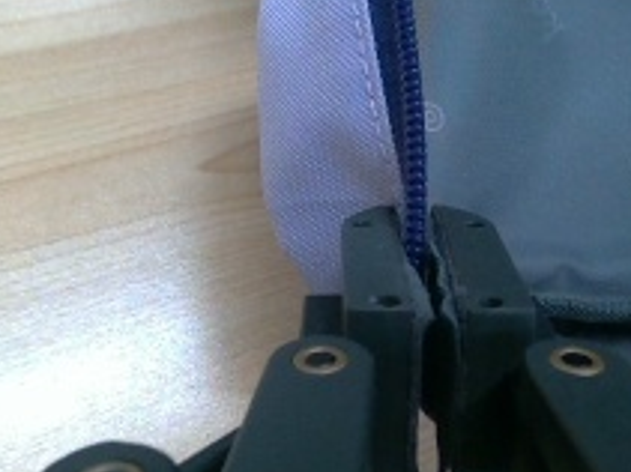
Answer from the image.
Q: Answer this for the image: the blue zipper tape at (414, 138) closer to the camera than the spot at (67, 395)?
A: Yep
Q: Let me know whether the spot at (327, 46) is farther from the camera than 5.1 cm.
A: Yep
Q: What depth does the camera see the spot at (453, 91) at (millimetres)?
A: Maybe 196 mm.
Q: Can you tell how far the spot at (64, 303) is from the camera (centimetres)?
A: Its depth is about 15.5 cm.
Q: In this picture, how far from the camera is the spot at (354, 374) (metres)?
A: It's about 0.073 m away.
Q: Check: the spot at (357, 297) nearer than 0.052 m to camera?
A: Nope
